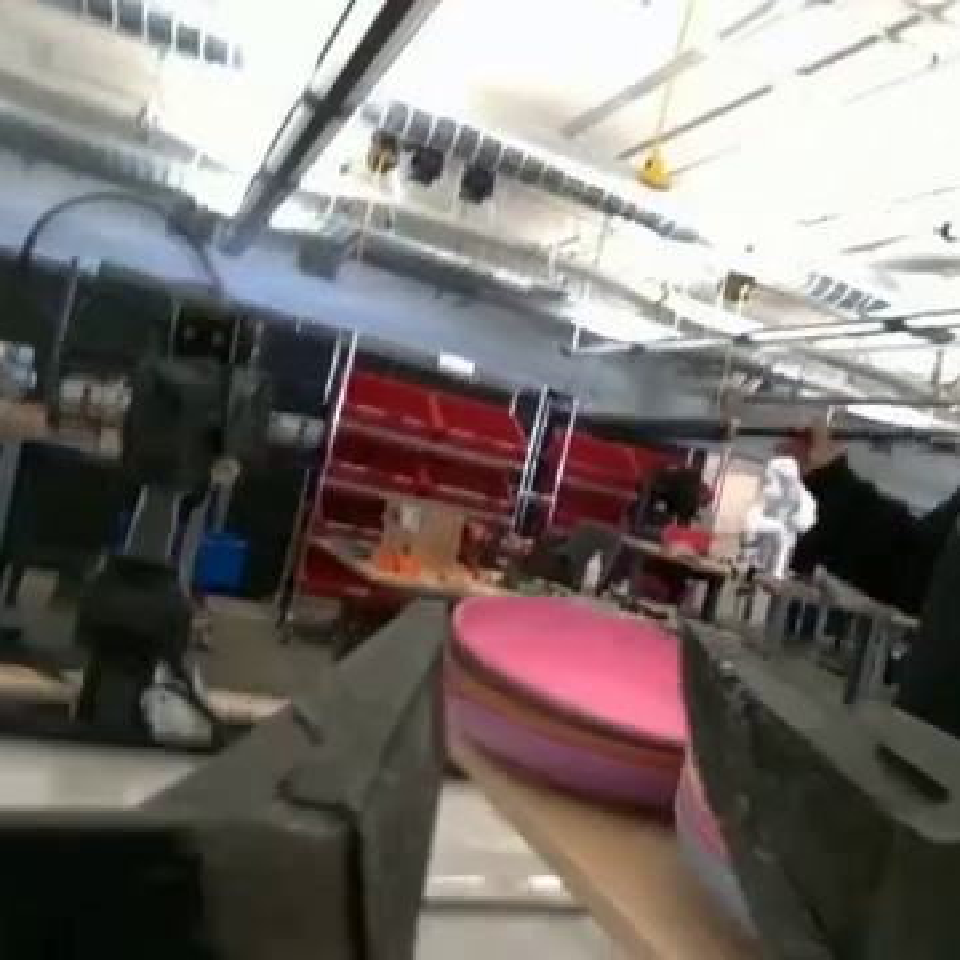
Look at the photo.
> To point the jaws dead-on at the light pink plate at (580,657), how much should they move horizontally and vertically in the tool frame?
To center the light pink plate at (580,657) on the tool axis, the gripper moves 2.2 inches right and 8.9 inches down.
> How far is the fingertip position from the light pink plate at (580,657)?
The light pink plate at (580,657) is located 16.7 inches from the end effector's fingertips.
